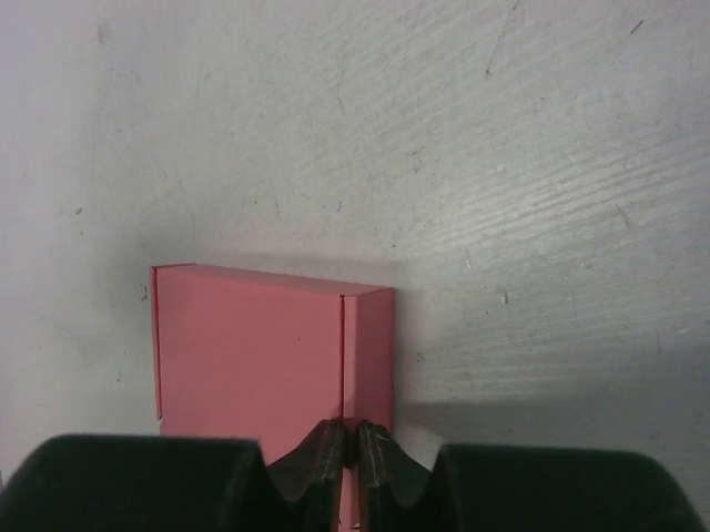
Report the depth value at the spot at pixel (87,88). (Unit: centimetres)
=> It's roughly 30 centimetres from the lens.
depth from camera for the spot at pixel (646,186)
(Unit: centimetres)
=> Around 11 centimetres.
How much extra distance from the camera does the spot at pixel (54,110) have compared with the spot at pixel (472,186) in centimetres?
=> It's 20 centimetres deeper.
